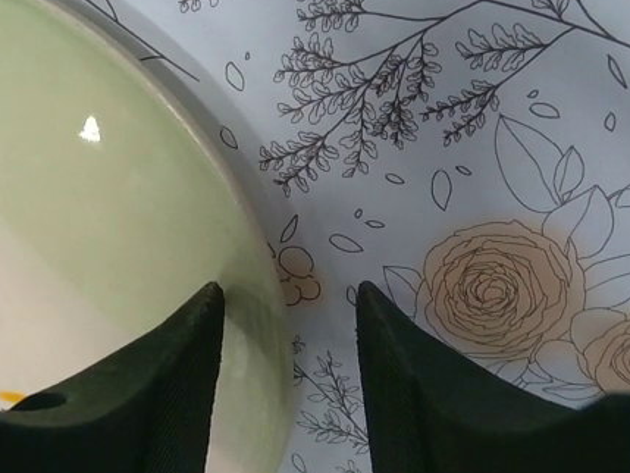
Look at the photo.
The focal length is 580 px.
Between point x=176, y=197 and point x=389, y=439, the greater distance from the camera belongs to point x=176, y=197.
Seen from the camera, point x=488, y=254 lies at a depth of 0.143 metres.
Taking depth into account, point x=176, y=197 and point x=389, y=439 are 0.081 metres apart.
